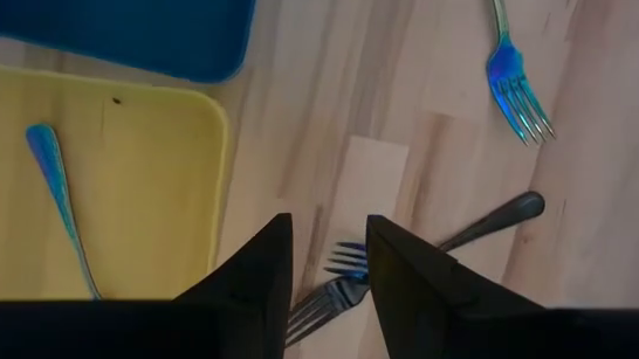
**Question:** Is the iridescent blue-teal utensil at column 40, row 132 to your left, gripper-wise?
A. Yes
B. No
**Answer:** A.

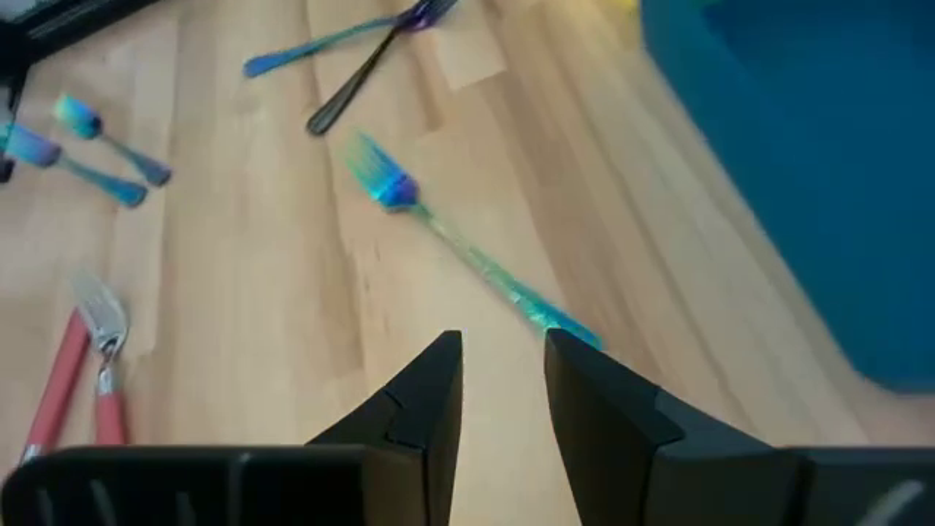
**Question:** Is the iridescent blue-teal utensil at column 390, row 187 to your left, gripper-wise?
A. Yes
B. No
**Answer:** A.

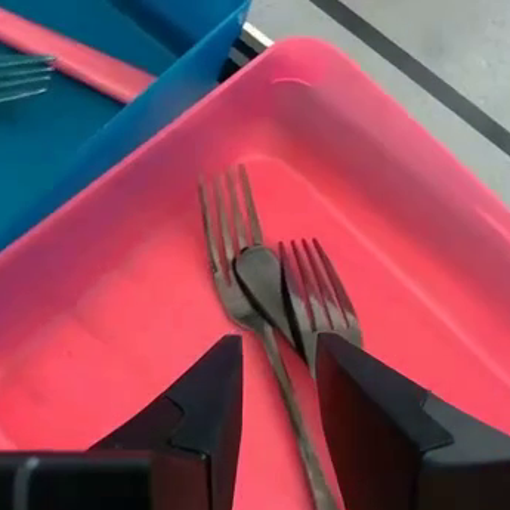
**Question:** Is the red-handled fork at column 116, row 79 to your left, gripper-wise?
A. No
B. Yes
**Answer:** B.

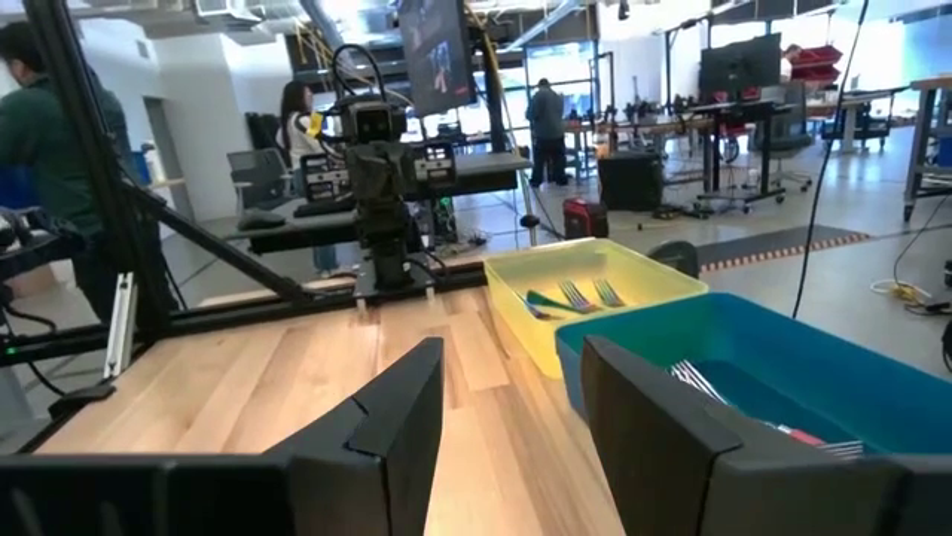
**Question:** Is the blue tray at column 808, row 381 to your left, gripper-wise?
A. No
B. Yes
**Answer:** A.

